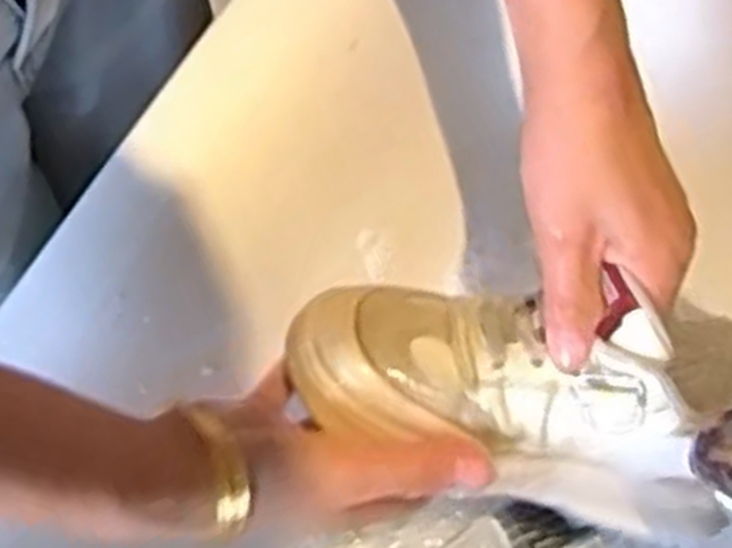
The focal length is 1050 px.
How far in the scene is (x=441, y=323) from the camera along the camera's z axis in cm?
40.9

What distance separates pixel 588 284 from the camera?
37.6cm

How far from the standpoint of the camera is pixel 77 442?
13.35 inches

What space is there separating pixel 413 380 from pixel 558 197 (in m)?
0.09

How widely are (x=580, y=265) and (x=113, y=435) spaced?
170 millimetres

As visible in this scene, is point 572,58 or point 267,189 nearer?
point 572,58

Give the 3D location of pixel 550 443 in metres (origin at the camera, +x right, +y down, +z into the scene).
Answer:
(0.067, 0.062, 0.403)

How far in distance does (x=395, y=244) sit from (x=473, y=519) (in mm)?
134

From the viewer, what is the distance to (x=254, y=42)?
0.46 m

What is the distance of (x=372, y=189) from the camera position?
1.646 feet

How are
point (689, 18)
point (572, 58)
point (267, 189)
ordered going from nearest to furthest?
point (572, 58) → point (267, 189) → point (689, 18)

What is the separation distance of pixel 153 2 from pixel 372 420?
285 millimetres

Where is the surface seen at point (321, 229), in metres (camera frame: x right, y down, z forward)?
(-0.021, -0.021, 0.485)

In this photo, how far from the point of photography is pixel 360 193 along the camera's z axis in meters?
0.50

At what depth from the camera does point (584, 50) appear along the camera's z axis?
35.5cm

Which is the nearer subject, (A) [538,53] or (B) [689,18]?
(A) [538,53]

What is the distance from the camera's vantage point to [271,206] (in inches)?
18.12

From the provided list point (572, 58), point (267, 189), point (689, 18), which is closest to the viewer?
point (572, 58)

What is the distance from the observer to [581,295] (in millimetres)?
379

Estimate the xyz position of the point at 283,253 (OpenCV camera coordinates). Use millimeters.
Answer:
(-38, -9, 471)

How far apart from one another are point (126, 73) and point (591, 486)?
332 mm

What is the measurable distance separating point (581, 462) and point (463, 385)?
0.06 meters
